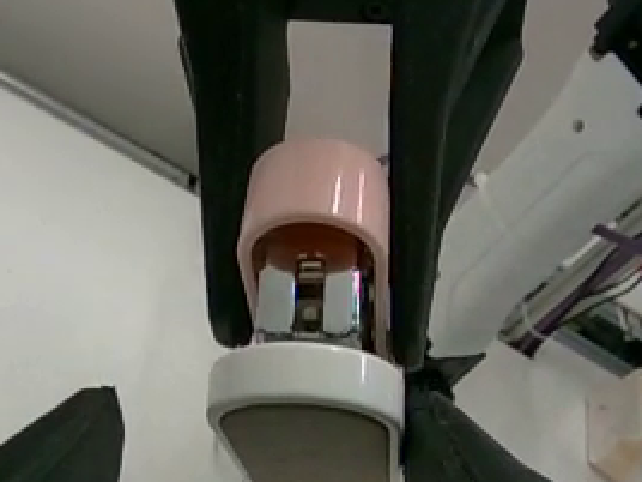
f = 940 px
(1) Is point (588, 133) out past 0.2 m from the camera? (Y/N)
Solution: Y
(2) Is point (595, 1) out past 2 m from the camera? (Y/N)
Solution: N
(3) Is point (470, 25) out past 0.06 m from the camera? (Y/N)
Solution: Y
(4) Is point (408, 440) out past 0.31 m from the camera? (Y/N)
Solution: N
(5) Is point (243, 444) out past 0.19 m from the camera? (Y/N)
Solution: N
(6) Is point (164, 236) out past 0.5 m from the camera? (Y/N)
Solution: Y
